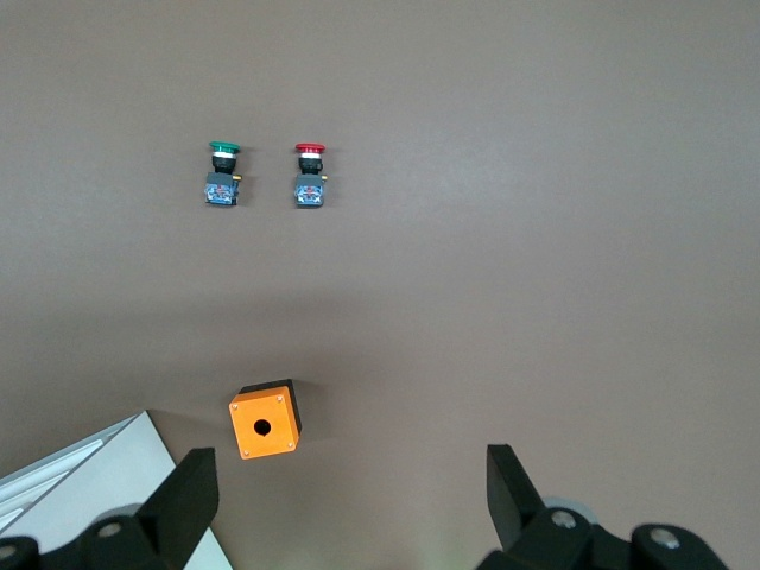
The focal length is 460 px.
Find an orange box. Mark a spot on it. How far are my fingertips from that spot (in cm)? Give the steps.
Where the fingertips would meet: pixel (352, 454), depth ≈ 16.4 cm
Orange box: pixel (265, 409), depth ≈ 59.0 cm
Ahead = object depth − fingertip depth = 59.0 − 16.4 = 42.6 cm
Right of the fingertips ≈ -14.0 cm
Down from the fingertips ≈ 9.8 cm
Straight-line distance = √(ahead² + right² + down²) = √(42.6² + (-14.0)² + 9.8²) = 45.9 cm
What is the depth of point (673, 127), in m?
0.612
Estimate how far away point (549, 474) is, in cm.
67.9
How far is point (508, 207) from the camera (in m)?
0.623
